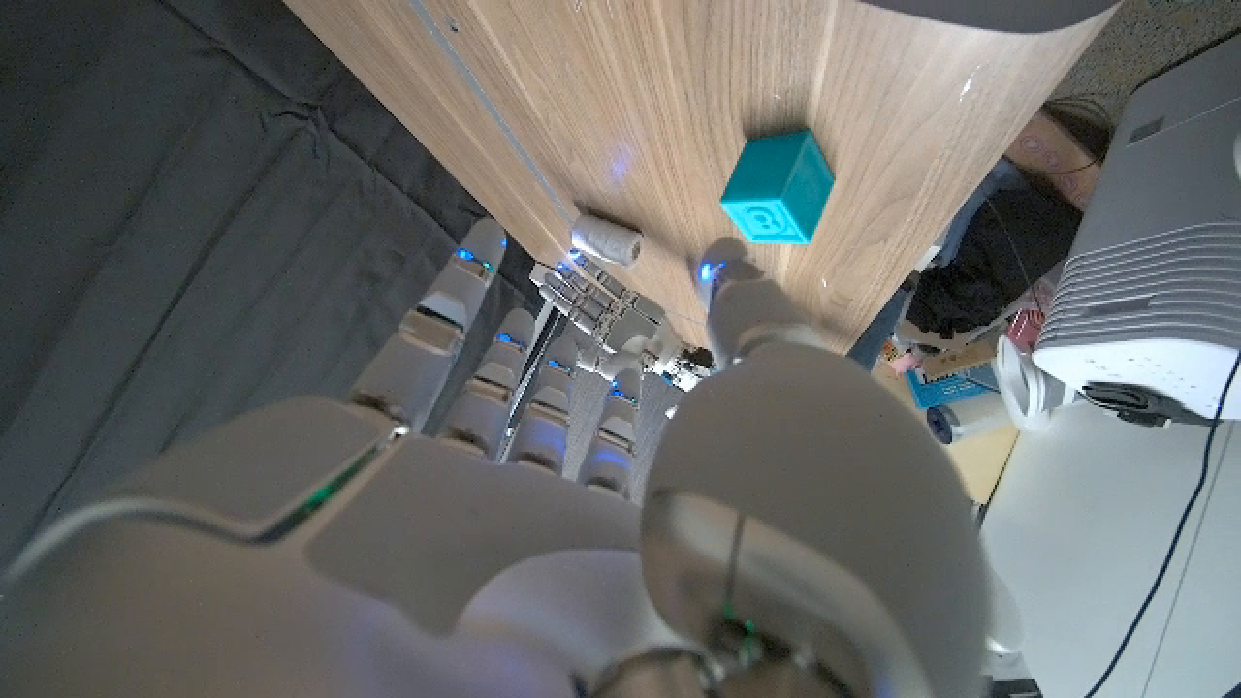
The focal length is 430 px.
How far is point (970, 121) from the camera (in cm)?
24.6
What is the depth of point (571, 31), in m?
0.330
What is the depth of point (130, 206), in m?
0.550
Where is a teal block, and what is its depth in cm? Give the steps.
Location: (780, 187)
Edges: (735, 168), (825, 206)
Apparent span = √((825 - 735)² + (206 - 168)²) = 98 px
Physical span ≈ 7.3 cm
Distance = focal length × physical span / apparent span = 430 × 7.3 / 98 = 32.0 cm
